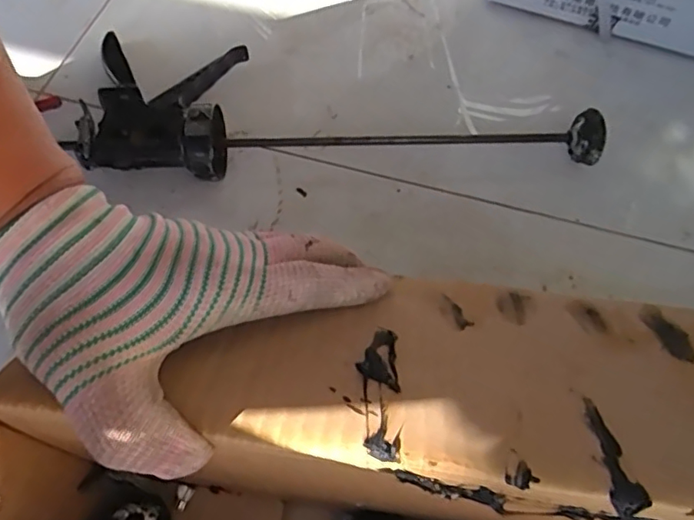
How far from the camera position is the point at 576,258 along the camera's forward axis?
48.4 centimetres

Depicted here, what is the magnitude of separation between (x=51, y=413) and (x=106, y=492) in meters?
0.146

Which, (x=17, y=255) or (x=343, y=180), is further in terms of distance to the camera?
(x=343, y=180)

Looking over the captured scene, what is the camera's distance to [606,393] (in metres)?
0.248

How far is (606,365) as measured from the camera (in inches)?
10.31

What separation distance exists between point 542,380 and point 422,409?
0.191 feet

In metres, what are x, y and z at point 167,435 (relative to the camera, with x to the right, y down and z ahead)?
(-0.064, 0.063, 0.205)

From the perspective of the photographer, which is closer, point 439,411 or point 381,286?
point 439,411

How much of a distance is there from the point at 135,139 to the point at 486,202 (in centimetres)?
31.1

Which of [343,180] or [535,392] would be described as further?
[343,180]

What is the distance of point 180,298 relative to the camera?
0.236m

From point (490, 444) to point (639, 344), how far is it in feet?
0.354

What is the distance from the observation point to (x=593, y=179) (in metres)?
0.526

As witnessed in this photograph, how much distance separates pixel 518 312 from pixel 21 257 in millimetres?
228

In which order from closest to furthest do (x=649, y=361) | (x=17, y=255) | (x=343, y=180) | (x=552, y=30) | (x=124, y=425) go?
(x=124, y=425) → (x=17, y=255) → (x=649, y=361) → (x=343, y=180) → (x=552, y=30)

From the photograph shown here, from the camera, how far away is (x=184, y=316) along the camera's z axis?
9.26 inches

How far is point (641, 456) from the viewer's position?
22.5 centimetres

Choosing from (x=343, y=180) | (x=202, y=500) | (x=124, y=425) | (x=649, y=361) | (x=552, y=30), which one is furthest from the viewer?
(x=552, y=30)

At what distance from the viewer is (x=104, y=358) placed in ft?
0.694

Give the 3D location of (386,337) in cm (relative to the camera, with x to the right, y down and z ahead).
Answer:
(1.9, 3.6, 27.0)

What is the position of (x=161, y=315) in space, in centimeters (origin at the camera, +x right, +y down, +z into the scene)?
(-7.4, 2.2, 22.9)

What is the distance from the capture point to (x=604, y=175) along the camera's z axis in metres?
0.529

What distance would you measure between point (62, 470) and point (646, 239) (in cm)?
46.8
